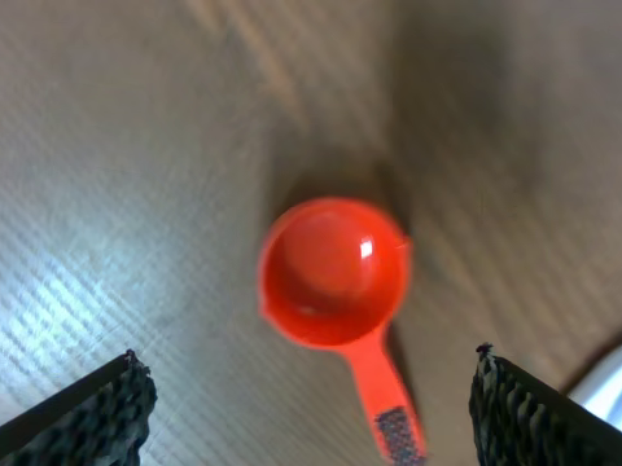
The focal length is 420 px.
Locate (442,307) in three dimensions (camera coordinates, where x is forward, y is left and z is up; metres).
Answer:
(0.222, -0.069, -0.039)

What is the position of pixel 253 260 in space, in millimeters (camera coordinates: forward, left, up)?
(201, 28, -13)

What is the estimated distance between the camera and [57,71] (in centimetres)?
18.0

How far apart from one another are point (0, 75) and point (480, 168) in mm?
226

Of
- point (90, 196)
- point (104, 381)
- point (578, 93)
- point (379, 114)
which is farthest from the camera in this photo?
point (578, 93)

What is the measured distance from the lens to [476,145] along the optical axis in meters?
0.219

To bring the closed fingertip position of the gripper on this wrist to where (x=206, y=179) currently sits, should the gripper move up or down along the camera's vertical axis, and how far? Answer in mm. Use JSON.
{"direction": "up", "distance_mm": 59}

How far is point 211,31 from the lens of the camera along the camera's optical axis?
0.191m

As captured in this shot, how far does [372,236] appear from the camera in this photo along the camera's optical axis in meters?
0.187

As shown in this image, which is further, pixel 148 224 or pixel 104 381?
pixel 148 224

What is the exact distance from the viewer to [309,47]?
0.199 meters

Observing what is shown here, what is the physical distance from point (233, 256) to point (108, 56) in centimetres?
10.4

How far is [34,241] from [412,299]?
0.180m

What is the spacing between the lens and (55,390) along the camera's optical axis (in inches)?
7.44

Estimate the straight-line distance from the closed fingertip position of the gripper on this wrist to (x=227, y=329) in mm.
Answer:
114

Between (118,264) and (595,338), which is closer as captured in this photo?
(118,264)

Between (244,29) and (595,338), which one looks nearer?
(244,29)

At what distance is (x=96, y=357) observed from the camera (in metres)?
0.191

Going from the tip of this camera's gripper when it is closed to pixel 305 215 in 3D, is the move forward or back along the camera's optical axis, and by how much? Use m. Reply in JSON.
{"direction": "forward", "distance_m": 0.087}

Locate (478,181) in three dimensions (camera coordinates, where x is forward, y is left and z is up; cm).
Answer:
(22.1, -8.8, 2.7)

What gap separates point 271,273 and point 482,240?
0.116m

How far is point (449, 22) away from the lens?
8.33 inches

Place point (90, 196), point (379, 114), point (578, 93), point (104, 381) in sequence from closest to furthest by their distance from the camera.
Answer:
point (104, 381) → point (90, 196) → point (379, 114) → point (578, 93)

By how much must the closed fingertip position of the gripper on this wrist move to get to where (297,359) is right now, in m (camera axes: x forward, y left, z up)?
(0.114, 0.006, -0.029)

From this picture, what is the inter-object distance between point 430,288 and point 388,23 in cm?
13.5

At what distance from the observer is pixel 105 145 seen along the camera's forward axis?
0.610 feet

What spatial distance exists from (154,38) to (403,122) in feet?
0.401
